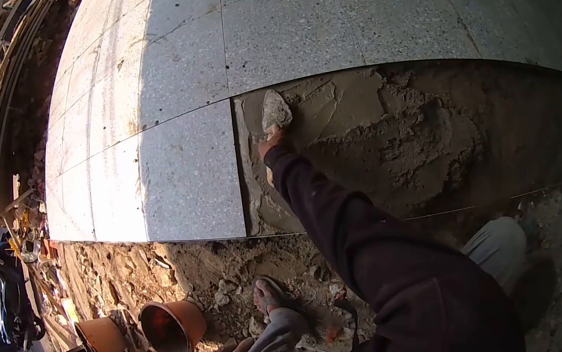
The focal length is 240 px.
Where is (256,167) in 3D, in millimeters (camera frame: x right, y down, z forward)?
(-66, -24, 636)

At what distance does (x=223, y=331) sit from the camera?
2.359 ft

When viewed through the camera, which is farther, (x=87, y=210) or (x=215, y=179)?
(x=87, y=210)

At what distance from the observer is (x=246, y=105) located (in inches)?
25.79

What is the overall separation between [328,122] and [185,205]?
480 mm

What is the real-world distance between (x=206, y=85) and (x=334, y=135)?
1.387ft

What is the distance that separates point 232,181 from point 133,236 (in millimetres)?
482

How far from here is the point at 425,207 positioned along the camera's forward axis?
1.700 feet

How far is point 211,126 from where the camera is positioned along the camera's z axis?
676 millimetres

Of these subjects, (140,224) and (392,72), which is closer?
(392,72)

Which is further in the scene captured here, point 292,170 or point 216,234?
point 216,234

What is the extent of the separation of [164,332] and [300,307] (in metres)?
0.534

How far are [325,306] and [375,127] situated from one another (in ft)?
1.784

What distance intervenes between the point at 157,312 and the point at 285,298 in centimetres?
51.2

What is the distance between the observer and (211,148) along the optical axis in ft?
2.196

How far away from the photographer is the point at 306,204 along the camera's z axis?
1.282 ft

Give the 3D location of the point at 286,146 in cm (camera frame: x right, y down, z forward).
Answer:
(1.1, -5.8, 46.9)

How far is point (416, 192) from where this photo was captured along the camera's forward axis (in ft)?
1.730

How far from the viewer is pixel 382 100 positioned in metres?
0.570

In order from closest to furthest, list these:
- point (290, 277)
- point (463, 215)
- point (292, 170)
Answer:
point (292, 170), point (463, 215), point (290, 277)

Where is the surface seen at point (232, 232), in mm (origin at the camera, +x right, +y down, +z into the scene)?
(-132, 154, 640)

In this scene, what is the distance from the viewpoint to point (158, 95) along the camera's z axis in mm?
748

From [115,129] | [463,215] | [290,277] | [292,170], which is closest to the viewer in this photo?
[292,170]
